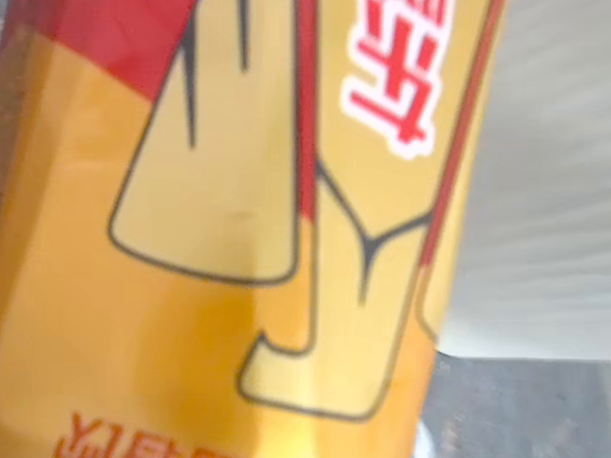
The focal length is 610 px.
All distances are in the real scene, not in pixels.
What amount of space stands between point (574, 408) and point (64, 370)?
0.56m

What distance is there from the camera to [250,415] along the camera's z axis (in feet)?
0.18

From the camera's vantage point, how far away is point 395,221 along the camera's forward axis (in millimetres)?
67

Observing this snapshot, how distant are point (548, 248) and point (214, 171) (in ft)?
0.89

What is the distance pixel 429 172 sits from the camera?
72 mm

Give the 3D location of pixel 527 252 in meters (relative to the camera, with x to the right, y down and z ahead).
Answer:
(0.091, 0.011, 0.312)

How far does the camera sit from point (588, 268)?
0.996 feet

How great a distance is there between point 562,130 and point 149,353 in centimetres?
26.4

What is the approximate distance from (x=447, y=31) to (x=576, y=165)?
0.751 feet

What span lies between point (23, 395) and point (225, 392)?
1.8 cm

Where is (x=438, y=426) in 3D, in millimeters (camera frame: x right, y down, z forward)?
(71, 109, 388)

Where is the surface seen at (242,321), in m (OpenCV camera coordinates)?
(-0.006, 0.008, 0.055)

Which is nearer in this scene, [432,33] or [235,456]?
[235,456]

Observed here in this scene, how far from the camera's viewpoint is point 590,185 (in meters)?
0.29

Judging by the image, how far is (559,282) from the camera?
1.029 feet

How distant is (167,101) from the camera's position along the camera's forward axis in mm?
58

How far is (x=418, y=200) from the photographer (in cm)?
7.0

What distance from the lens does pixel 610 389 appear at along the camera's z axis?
0.67m
